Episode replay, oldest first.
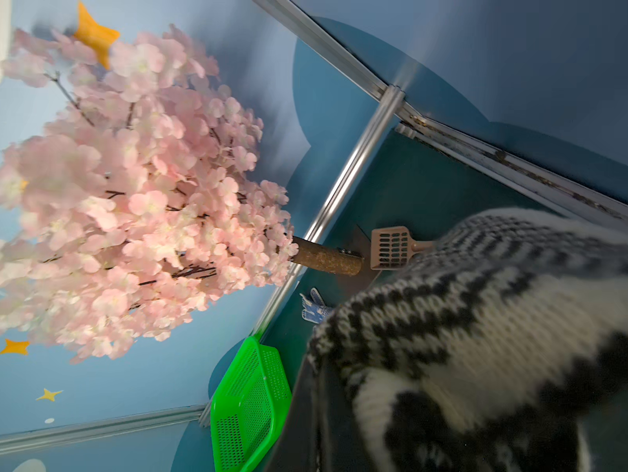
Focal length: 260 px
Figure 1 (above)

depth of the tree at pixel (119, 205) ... 31.3 centimetres.
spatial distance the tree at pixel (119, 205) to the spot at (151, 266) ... 10.1 centimetres.
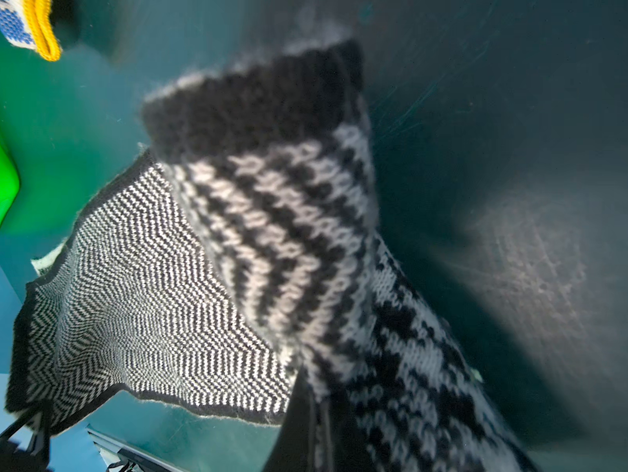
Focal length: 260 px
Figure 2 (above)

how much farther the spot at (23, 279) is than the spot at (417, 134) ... 40.5 centimetres.
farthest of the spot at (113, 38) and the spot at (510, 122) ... The spot at (113, 38).
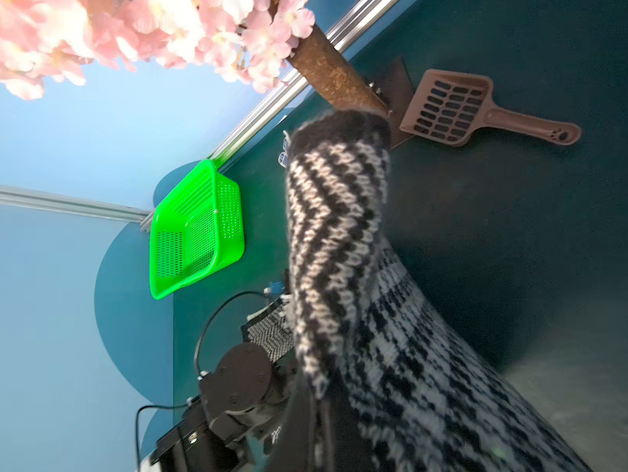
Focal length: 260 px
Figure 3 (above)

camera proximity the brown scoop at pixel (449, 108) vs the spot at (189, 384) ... The brown scoop at pixel (449, 108).
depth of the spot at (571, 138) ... 28.5 centimetres.
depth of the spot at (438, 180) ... 37.2 centimetres.
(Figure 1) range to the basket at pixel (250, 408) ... 92.3 centimetres.
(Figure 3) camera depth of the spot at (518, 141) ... 31.6 centimetres.
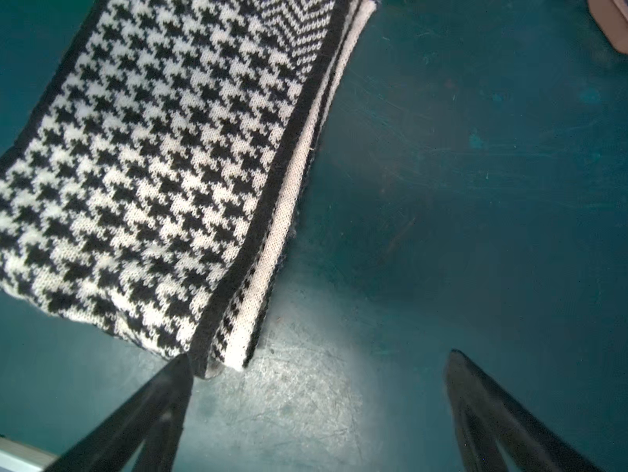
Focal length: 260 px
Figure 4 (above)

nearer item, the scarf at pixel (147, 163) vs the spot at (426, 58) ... The scarf at pixel (147, 163).
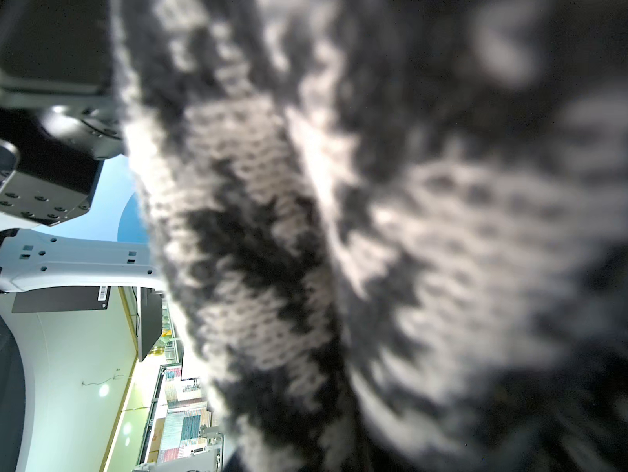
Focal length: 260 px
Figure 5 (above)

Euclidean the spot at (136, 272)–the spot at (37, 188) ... 18.8 centimetres.
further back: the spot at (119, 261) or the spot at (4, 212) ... The spot at (119, 261).
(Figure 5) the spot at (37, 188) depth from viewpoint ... 15.9 centimetres.
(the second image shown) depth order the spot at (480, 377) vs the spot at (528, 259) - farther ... The spot at (480, 377).
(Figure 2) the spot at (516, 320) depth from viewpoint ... 12.1 centimetres.
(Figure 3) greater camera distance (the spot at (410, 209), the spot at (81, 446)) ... The spot at (81, 446).
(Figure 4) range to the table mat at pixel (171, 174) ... 21.7 centimetres.
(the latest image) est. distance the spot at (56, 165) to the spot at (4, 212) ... 7.2 centimetres.
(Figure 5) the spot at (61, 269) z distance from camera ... 28.9 centimetres.
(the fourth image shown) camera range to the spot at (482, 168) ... 24.3 centimetres.
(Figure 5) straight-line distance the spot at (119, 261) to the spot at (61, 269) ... 5.2 centimetres.
